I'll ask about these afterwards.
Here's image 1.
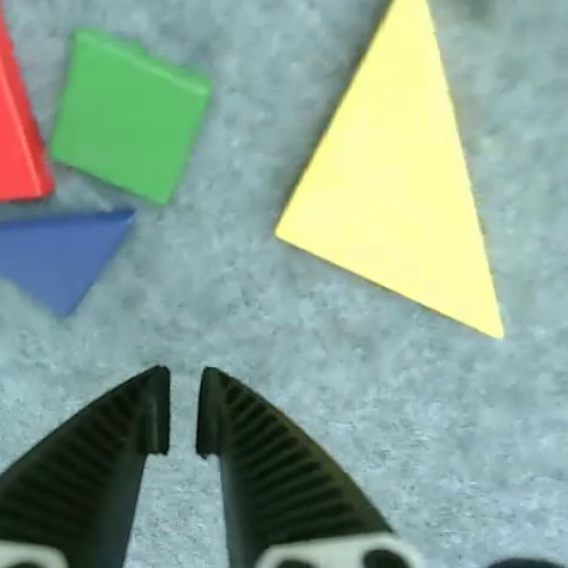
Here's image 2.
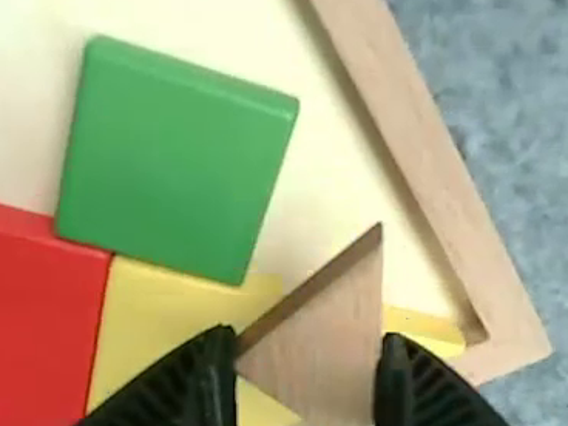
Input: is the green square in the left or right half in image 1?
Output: left
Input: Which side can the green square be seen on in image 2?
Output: left
